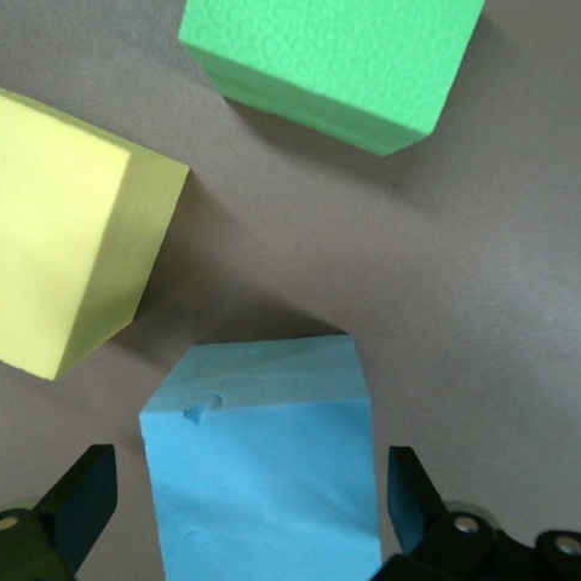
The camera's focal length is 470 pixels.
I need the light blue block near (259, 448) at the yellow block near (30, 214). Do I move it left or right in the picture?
left

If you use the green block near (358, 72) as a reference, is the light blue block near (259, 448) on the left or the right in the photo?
left

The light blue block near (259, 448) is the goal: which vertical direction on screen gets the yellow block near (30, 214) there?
down

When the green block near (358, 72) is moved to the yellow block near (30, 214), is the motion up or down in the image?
down

